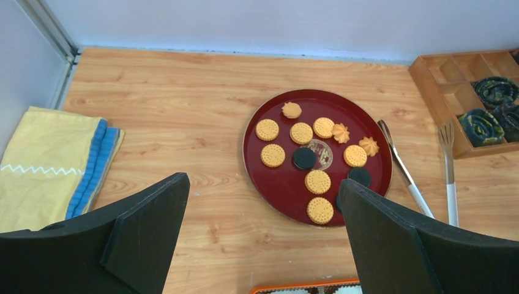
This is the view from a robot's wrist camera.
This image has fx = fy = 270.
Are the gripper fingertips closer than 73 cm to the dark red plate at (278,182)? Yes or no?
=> Yes.
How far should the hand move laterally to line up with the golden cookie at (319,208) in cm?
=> 9.9 cm to the right.
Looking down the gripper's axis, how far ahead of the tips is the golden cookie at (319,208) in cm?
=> 14.7 cm.
